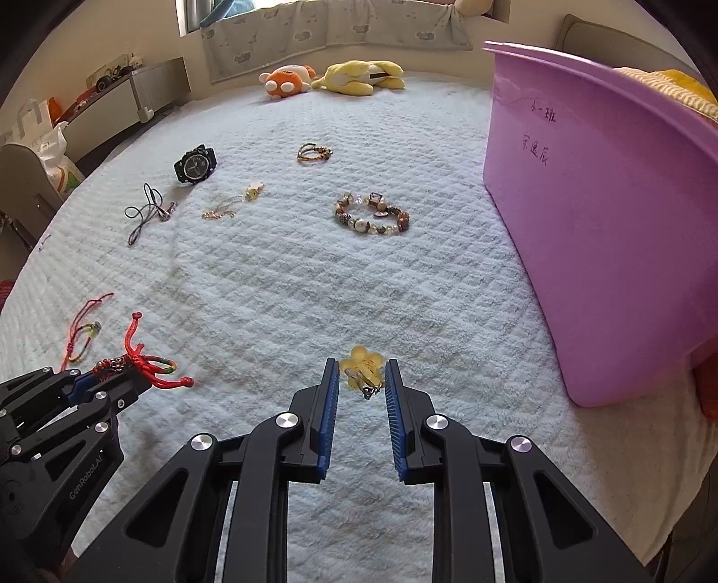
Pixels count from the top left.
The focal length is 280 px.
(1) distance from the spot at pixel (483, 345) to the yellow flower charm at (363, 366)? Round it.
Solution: 0.10 meters.
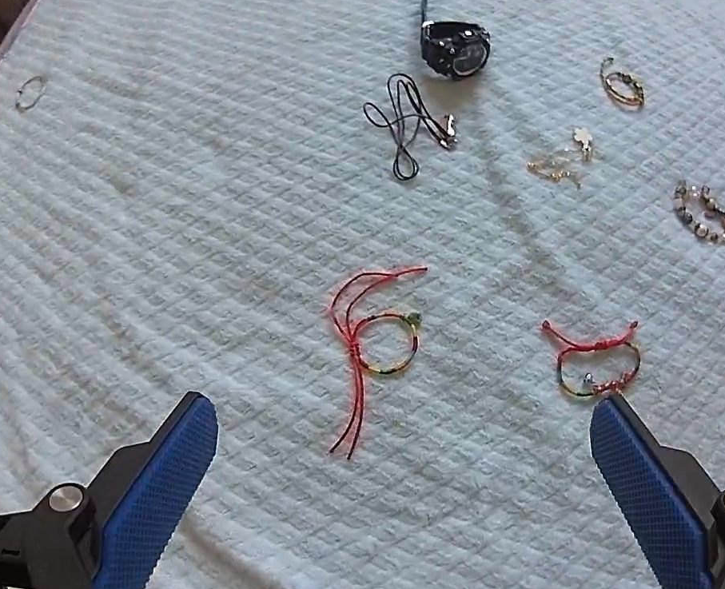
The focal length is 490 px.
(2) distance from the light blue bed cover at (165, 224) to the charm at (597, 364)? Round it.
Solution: 0.37 meters.
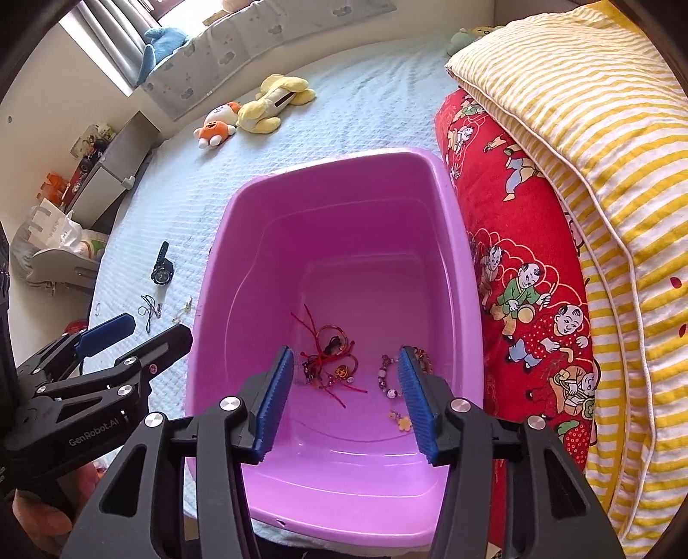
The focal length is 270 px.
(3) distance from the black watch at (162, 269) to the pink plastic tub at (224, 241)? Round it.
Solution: 0.40 meters.
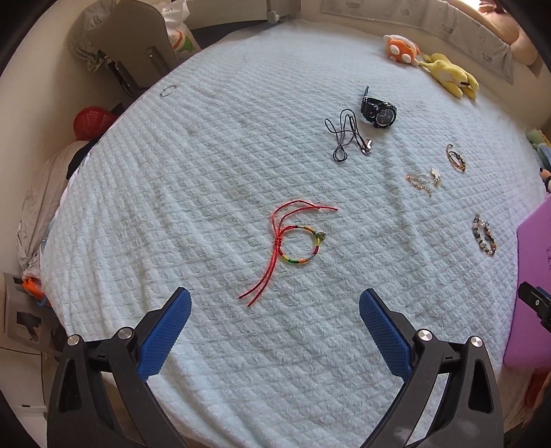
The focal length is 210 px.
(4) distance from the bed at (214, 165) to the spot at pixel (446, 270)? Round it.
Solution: 0.36 meters.
